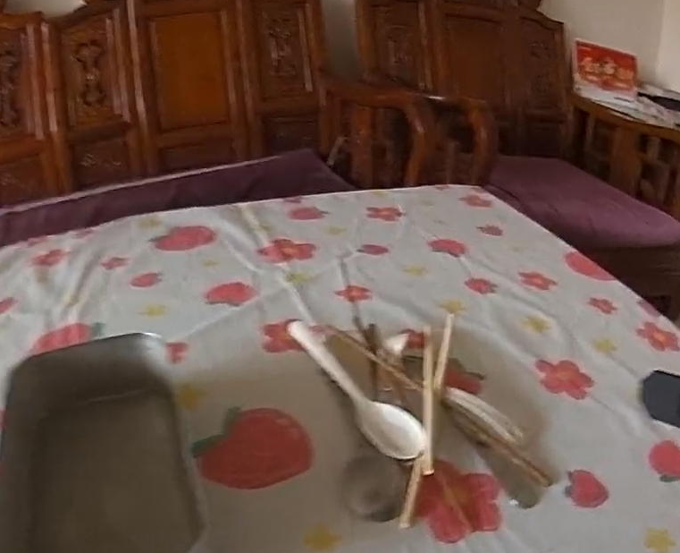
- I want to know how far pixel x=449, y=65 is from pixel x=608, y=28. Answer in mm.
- I get 712mm.
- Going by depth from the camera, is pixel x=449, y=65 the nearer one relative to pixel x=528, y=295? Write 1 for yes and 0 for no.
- 0
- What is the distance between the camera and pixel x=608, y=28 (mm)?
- 1656mm, roughly.
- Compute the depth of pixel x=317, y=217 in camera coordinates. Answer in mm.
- Depth: 743mm.
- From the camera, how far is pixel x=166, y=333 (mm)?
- About 486mm.
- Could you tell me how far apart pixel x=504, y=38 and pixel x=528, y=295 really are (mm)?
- It's about 1262mm.
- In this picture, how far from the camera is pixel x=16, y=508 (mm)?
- 273mm or so.
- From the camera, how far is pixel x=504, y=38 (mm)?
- Somewhere near 1536mm.
